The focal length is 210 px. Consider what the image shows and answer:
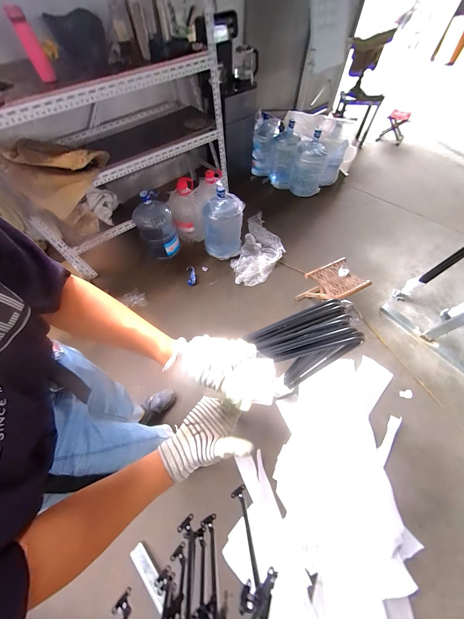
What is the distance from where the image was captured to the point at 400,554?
33.45 inches

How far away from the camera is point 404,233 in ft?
5.511

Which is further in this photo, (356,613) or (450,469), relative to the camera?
(450,469)

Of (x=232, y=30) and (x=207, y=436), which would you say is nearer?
(x=207, y=436)

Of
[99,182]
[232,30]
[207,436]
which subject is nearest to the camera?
[207,436]

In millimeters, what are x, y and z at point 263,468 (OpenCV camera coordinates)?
(149, 759, 1020)

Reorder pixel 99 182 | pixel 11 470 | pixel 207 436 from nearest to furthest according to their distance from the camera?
pixel 11 470
pixel 207 436
pixel 99 182

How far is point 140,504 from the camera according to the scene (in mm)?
273

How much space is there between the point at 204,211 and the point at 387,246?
1402mm

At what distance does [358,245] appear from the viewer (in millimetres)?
1659

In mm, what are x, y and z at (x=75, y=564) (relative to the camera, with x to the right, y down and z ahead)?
(-173, 281, 236)

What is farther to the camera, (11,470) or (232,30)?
(232,30)

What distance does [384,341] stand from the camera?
132.3cm

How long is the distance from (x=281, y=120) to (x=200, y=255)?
1.466 metres

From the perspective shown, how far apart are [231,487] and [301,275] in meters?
1.318

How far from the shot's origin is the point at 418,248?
1.612m

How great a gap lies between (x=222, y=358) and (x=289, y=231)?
182.8cm

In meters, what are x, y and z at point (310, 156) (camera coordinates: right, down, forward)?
(0.652, -1.269, 1.771)

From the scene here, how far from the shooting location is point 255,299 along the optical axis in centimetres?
157.1

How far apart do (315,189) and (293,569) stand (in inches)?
94.96

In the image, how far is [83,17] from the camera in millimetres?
1060

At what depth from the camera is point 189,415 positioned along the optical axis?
0.351 meters

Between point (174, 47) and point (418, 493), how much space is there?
2.580 m
